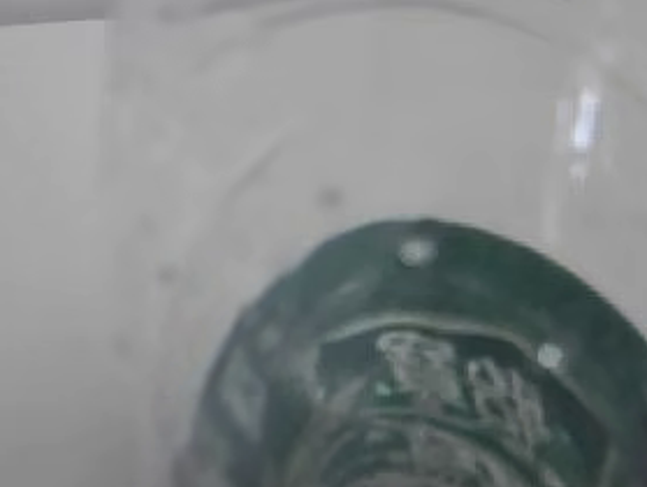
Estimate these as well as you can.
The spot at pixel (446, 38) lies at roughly 332 mm from the camera.
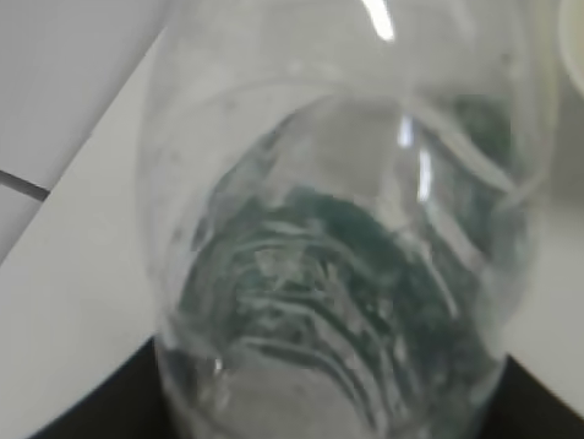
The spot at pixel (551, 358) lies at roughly 221 mm from the camera.
